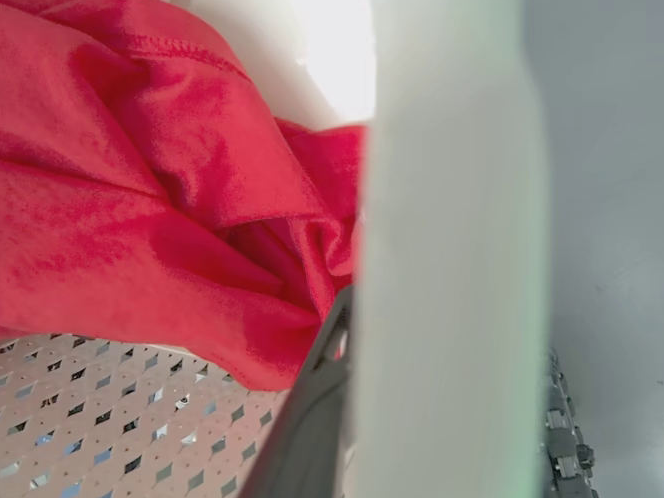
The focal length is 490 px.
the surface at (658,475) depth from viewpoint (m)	0.465
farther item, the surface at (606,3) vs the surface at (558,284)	surface at (558,284)
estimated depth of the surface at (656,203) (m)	0.383
